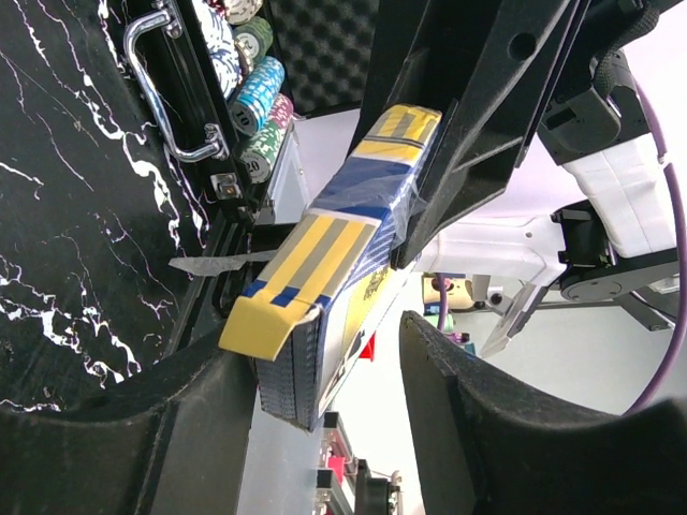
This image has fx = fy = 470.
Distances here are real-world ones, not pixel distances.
Question: Straight-line distance, the point at (32, 339) to the point at (347, 69)?
Answer: About 484mm.

Question: Check whether the distance from the camera to the point at (174, 334) is below 160mm. Reply YES or NO.
Answer: NO.

Question: Please report the distance between the lens and the point at (32, 339).
Answer: About 232mm.

Question: The point at (203, 438) or the point at (410, 239), farther from camera?
Answer: The point at (410, 239).

Question: The point at (79, 446) vs the point at (347, 69): is the first one nearer the camera? Reply YES or NO.
Answer: YES.

